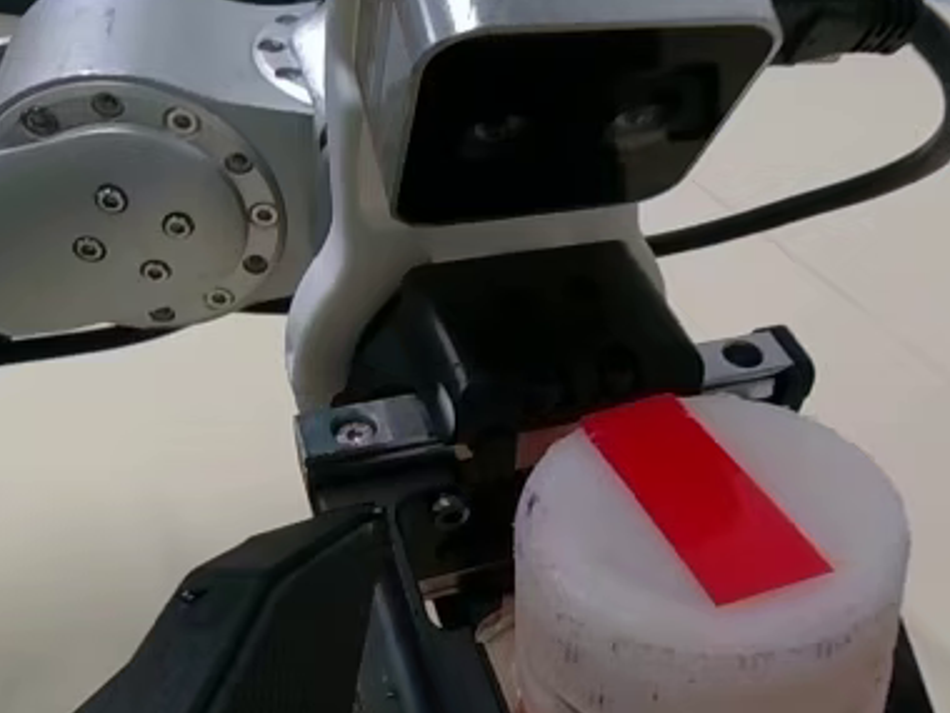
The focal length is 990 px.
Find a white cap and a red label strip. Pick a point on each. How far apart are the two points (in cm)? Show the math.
White cap: at (698, 706), depth ≈ 8.7 cm
Red label strip: at (716, 516), depth ≈ 9.7 cm
Difference across the image ≈ 1.6 cm
Depth difference = 9.7 − 8.7 = 1.0 cm
Straight-line distance = √(difference across the image² + depth difference²) = √(1.6² + 1.0²) = 1.9 cm
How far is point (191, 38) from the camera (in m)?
0.195
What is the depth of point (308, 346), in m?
0.158
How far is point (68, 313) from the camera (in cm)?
20.4
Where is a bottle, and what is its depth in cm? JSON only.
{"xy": [743, 669], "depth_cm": 8.5}
